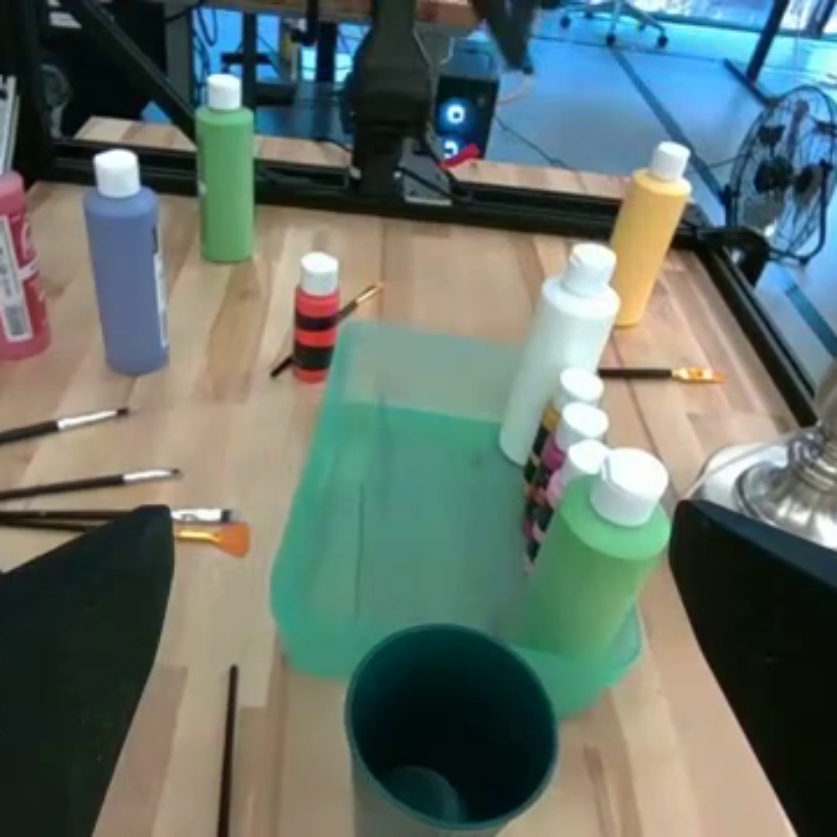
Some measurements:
Looking through the wrist camera, do I go up or down to face the dark green cup at (449, 712) head-on?
Answer: The gripper, to aim squarely at the dark green cup at (449, 712), must move in the image down.
How far should you strafe to line up with the dark green cup at (449, 712) (millimeters)? A rough figure will do.
Answer: To be in line with the dark green cup at (449, 712), the fingertips should slide 26 mm right.
is the white bottle at (568, 328) left of the jaws
Return a boolean.
Answer: false
